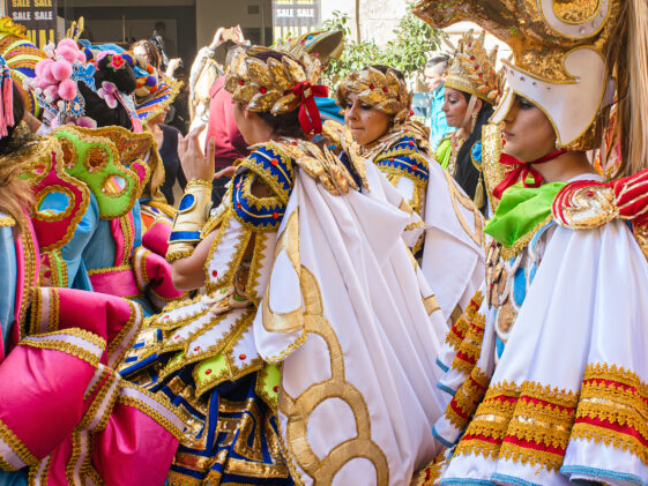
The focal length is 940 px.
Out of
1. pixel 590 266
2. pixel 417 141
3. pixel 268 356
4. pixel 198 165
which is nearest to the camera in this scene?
pixel 590 266

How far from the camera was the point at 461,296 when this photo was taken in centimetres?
471

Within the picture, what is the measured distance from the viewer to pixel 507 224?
8.14 feet

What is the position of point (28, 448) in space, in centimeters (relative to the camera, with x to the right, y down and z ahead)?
(-72, 50, 239)

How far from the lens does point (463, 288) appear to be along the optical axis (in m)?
4.73

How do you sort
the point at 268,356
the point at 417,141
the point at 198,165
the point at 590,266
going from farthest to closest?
the point at 417,141 > the point at 198,165 > the point at 268,356 > the point at 590,266

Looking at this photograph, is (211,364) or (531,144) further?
(211,364)

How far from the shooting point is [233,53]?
3.69 m

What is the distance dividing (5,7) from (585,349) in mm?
11855

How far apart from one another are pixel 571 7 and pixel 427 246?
2.57 metres

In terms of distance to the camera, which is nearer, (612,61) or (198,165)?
(612,61)

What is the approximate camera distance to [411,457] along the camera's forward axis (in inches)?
123

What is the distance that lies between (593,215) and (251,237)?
136cm

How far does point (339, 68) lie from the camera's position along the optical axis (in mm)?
11597

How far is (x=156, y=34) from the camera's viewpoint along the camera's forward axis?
12740 millimetres

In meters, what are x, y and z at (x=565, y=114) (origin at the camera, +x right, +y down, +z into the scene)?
(0.63, -0.33, 2.39)

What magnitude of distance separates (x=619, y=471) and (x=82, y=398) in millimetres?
1339

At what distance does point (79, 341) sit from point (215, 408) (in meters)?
0.86

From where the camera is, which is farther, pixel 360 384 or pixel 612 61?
pixel 360 384

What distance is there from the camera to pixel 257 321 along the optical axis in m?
3.19

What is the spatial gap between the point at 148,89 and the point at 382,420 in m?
2.66

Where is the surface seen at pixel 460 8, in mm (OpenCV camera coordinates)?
(367, -632, 2489)

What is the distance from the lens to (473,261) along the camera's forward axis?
4.79 metres
